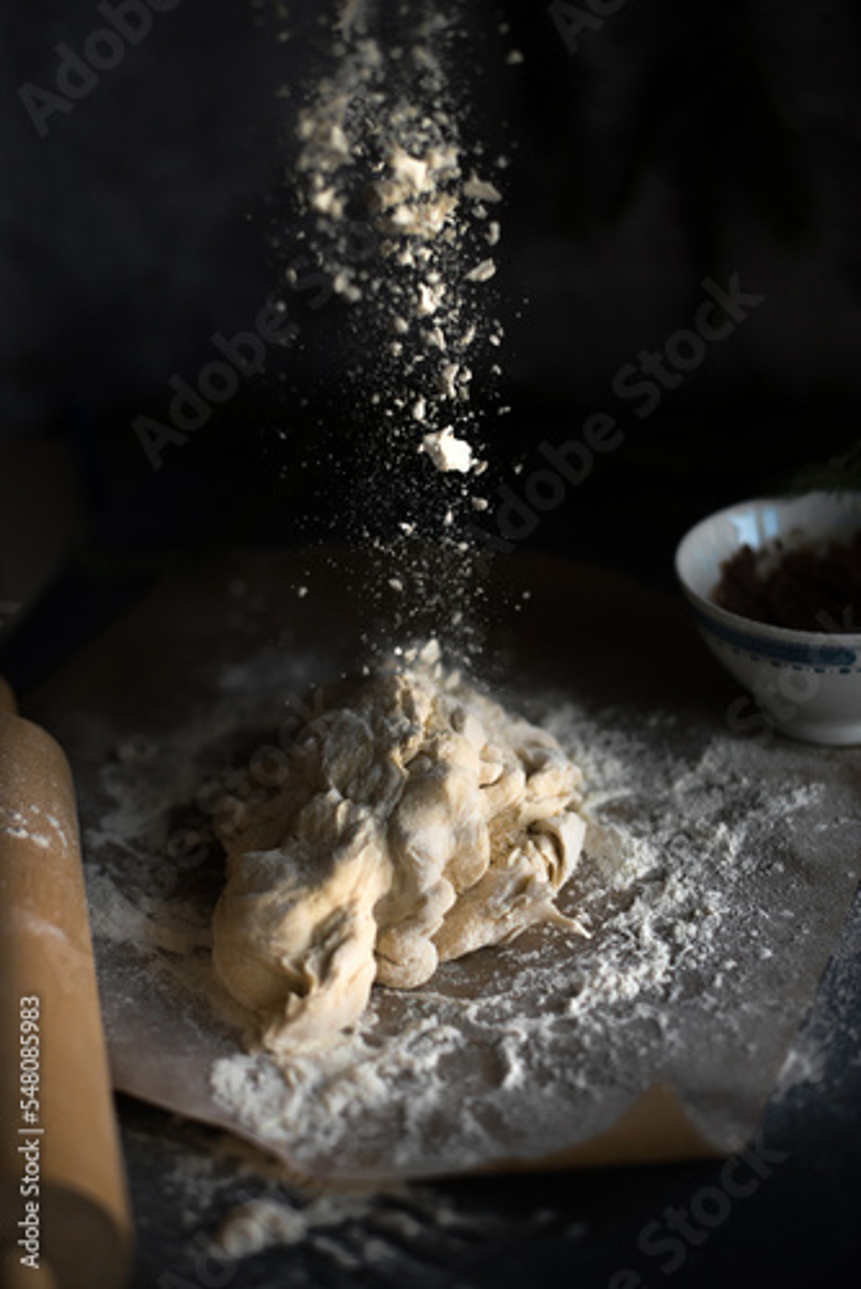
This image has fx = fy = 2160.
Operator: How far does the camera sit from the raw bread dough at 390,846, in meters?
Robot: 1.020
